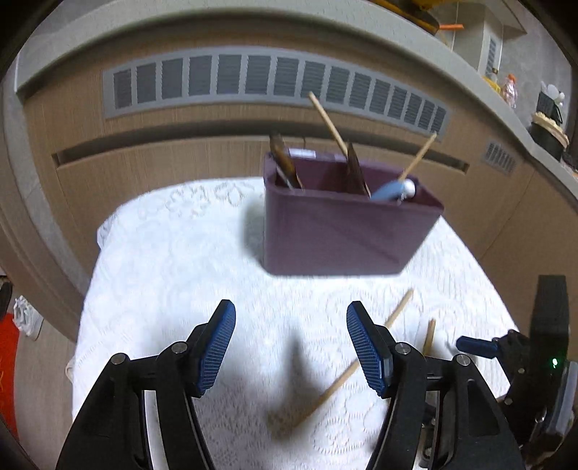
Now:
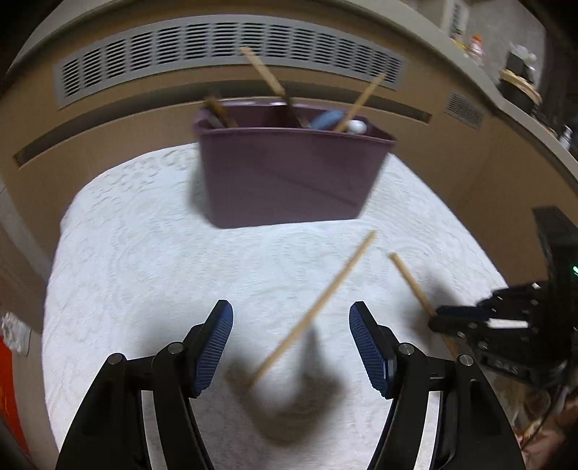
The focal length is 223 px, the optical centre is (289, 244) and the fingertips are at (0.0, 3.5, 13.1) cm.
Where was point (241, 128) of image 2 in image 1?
[308, 192]
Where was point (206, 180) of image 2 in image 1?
[268, 232]
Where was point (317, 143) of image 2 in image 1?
[374, 210]
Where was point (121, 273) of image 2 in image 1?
[171, 308]
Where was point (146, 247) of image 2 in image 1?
[199, 285]
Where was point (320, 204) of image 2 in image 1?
[367, 258]
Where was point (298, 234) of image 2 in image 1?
[346, 289]
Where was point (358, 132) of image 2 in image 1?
[409, 195]
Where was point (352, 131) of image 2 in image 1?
[404, 192]
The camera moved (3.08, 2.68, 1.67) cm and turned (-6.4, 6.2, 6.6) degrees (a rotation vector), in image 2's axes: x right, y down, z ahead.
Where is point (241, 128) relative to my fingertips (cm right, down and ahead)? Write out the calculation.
In image 1: (308, 192)
Lens distortion: too large to triangulate
Estimated depth ≈ 14.3 cm
Right of the camera ≈ -3.5 cm
Down from the camera ≈ -8.4 cm
Offset = (right, down, depth) − fingertips = (-3.5, -8.4, 14.3) − (0.0, 3.5, 13.1) = (-3.5, -11.9, 1.2) cm
Would the fingertips close on that exact spot? no
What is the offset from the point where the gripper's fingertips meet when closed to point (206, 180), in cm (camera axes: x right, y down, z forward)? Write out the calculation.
In image 1: (268, 232)
Lens distortion: too large to triangulate
Estimated depth ≈ 17.5 cm
Right of the camera ≈ -7.1 cm
Down from the camera ≈ -5.4 cm
Offset = (right, down, depth) − fingertips = (-7.1, -5.4, 17.5) − (0.0, 3.5, 13.1) = (-7.1, -8.9, 4.4) cm
Would the fingertips close on that exact spot? no
